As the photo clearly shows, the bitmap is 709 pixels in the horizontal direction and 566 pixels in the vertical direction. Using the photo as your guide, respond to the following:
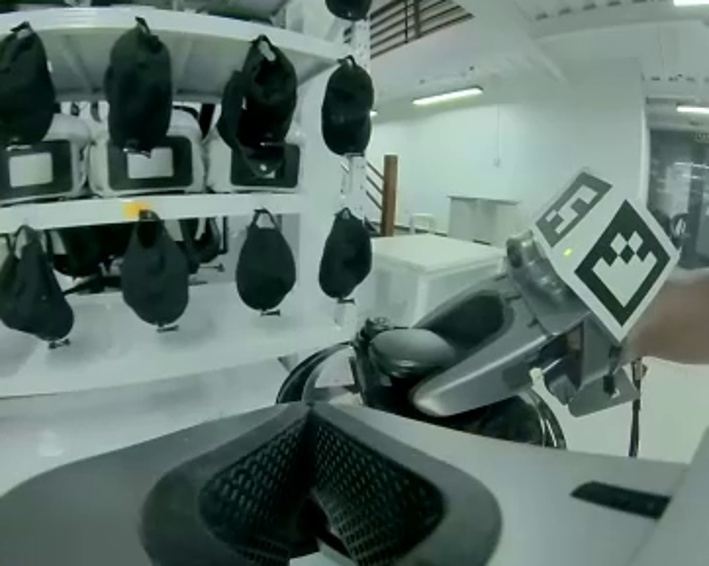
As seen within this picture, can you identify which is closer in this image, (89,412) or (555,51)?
(89,412)

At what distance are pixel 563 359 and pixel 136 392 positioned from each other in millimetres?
1482

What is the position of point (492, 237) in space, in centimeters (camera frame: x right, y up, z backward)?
(192.9, 59.9, -399.3)

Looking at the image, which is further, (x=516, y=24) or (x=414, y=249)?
(x=516, y=24)

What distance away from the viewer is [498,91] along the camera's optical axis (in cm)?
364.9

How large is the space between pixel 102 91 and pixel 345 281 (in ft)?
3.68

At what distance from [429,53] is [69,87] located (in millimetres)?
4312

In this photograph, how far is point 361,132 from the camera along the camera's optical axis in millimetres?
733

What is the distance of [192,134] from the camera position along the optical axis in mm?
692

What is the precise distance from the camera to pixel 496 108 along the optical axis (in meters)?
3.73

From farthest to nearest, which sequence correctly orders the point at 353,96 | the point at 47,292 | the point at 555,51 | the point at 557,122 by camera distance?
1. the point at 557,122
2. the point at 555,51
3. the point at 353,96
4. the point at 47,292

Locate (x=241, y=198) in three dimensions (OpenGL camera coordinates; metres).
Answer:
(-0.263, 0.198, -0.645)

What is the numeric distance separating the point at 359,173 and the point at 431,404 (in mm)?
749

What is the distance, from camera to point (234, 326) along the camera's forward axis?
2.922ft

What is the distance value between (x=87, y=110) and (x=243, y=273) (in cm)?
96.7

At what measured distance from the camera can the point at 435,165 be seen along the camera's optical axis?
455.8 centimetres

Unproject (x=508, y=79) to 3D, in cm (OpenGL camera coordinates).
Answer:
(228.2, 281.1, -351.0)

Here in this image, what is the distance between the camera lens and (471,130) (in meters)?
4.06

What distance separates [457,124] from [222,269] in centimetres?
419.1

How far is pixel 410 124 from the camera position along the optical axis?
15.481ft

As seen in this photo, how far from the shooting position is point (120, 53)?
342mm

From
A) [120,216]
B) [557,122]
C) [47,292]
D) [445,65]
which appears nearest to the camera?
[47,292]

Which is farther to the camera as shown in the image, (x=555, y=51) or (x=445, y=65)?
(x=445, y=65)
